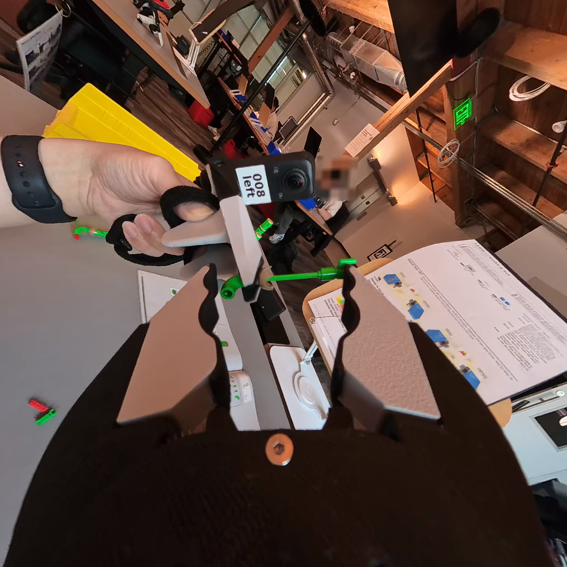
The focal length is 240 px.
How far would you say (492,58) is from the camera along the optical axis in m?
2.687

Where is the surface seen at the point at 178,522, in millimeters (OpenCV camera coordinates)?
(-18, 41, 41)

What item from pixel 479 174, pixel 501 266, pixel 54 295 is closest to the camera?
pixel 54 295

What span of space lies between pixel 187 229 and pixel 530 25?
14.286ft

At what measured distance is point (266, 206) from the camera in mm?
3474

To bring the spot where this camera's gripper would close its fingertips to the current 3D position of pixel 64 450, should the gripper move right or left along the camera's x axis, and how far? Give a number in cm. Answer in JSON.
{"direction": "left", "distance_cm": 4.8}

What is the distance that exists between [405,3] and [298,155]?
3354 millimetres

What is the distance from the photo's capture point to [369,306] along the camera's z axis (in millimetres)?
97

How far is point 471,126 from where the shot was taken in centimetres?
367.5

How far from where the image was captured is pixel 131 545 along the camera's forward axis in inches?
1.52

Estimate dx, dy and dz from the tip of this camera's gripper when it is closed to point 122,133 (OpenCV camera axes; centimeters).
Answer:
(-36.2, -32.5, 38.4)

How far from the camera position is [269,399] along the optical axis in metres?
0.464

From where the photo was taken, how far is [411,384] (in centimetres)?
6.7

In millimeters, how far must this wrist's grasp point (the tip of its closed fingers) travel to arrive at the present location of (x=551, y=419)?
4533

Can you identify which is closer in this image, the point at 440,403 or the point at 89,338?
the point at 440,403

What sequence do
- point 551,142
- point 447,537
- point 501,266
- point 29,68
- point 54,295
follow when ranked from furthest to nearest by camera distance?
point 551,142, point 29,68, point 501,266, point 54,295, point 447,537

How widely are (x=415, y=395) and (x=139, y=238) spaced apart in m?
0.209

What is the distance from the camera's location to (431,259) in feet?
1.610

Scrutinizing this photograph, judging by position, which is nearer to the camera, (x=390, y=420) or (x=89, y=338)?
(x=390, y=420)

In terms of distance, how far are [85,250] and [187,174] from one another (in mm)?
373

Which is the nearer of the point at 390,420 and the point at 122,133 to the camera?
the point at 390,420

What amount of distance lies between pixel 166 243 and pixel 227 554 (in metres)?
0.149

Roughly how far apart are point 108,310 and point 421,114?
21.441 feet

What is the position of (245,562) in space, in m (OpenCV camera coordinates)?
(-0.006, 0.043, 0.037)

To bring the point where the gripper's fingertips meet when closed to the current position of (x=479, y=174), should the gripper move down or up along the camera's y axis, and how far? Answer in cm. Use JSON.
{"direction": "up", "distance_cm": 172.1}

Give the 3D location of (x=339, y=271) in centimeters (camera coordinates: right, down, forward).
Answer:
(3.2, -0.7, 13.7)

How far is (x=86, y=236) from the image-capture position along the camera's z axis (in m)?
0.380
